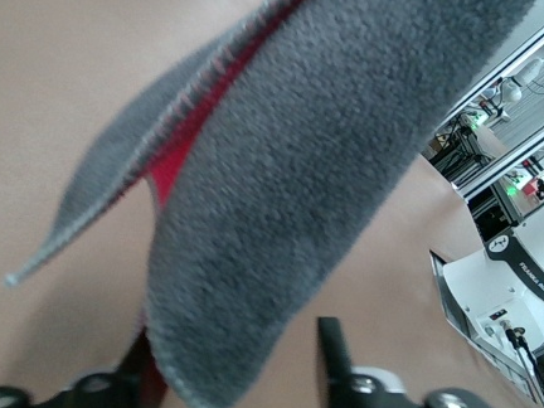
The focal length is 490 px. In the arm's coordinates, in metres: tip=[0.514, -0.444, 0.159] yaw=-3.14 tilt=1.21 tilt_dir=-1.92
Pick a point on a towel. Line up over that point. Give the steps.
Towel: at (272, 141)
Spot straight below the gripper: below the picture
Offset right in the picture ≈ -0.047 m
Offset up in the picture ≈ -0.006 m, after correcting for the viewing angle (in raw pixels, the point is above the landing spot)
Picture right, in the arm's axes = (cos(yaw), sin(yaw)) = (cos(-3.14), sin(-3.14)) = (-1.000, -0.002)
Picture up, in the arm's axes = (-sin(yaw), cos(yaw)) = (0.002, -1.000)
Move = offset right × picture right + offset up × picture up = -0.047 × (-1.000, -0.002) + (-0.006) × (0.002, -1.000) = (0.047, 0.006) m
New position = tip + move = (0.514, -0.444) + (0.047, 0.006) = (0.561, -0.438) m
Distance to move = √(0.047² + 0.006²) = 0.047 m
Already lined up (within 0.02 m)? 0.047 ≥ 0.02, so no
